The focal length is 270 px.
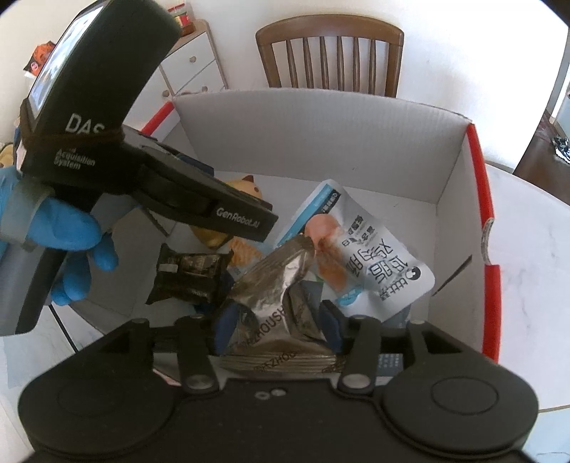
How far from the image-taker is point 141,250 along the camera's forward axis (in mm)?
236

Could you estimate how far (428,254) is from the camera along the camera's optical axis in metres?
0.214

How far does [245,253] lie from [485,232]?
183 millimetres

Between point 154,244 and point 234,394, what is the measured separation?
0.772 feet

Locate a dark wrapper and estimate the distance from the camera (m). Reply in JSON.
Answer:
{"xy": [189, 271], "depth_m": 0.195}

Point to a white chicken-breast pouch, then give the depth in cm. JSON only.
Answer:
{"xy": [370, 256], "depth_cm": 16.3}

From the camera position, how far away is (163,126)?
22.2 centimetres

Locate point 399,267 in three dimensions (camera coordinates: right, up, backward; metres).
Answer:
(0.075, -0.015, -0.154)

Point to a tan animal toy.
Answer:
(245, 185)

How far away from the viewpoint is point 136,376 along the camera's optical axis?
53 mm

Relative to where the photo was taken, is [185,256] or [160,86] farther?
[160,86]

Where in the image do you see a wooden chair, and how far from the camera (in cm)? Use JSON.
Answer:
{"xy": [331, 26], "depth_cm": 59.1}

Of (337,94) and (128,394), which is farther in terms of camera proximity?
(337,94)

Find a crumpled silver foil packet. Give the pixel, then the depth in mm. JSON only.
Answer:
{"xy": [281, 281], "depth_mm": 166}

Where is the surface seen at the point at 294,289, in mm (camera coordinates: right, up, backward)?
(9, -30, -169)

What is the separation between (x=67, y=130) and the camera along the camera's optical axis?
0.063 meters

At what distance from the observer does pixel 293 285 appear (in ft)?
0.554

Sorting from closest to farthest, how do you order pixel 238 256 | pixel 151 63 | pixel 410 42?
pixel 151 63 → pixel 238 256 → pixel 410 42

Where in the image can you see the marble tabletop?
(527, 256)

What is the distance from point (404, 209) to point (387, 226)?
2.9cm

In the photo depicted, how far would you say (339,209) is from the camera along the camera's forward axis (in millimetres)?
193

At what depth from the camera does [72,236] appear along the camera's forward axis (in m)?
0.085

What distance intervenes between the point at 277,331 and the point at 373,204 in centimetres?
16.1
